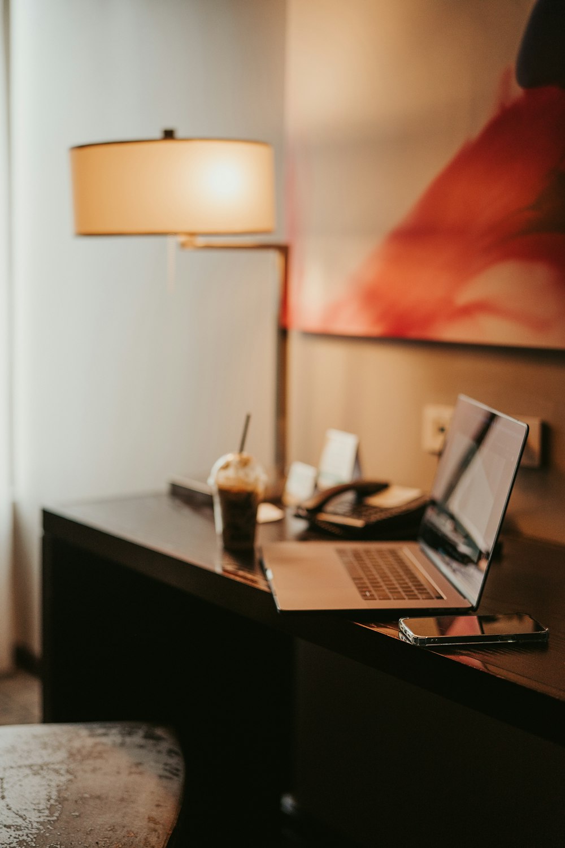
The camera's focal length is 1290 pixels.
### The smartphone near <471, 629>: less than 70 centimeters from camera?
No

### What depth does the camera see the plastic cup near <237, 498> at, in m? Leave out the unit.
1.704

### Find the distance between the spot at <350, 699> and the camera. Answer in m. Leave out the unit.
2.060

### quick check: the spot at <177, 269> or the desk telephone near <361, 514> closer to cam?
desk telephone near <361, 514>

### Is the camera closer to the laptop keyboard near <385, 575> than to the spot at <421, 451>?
Yes

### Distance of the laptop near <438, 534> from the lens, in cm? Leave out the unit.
167.2

